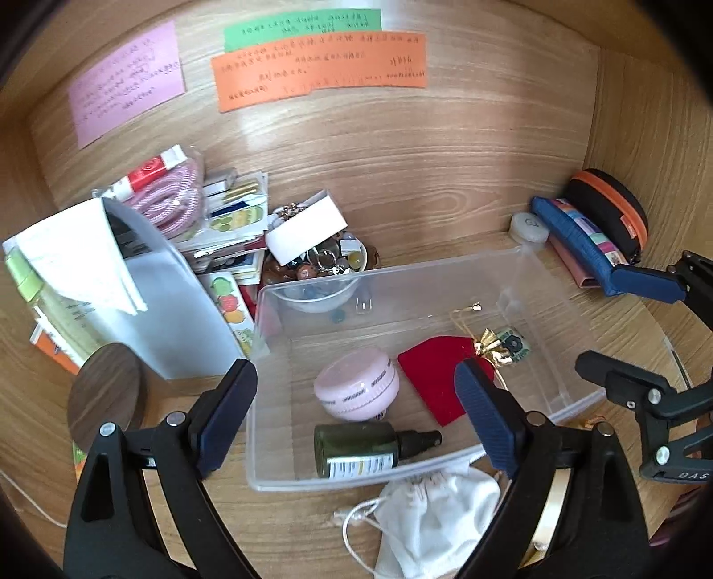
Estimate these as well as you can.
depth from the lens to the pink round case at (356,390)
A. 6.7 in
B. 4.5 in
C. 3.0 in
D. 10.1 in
A
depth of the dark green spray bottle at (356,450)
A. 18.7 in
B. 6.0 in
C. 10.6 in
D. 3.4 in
B
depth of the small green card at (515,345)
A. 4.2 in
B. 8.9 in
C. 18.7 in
B
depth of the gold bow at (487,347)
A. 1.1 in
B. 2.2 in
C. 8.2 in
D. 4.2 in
C
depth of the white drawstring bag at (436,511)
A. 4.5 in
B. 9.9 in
A
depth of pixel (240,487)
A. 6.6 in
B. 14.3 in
A
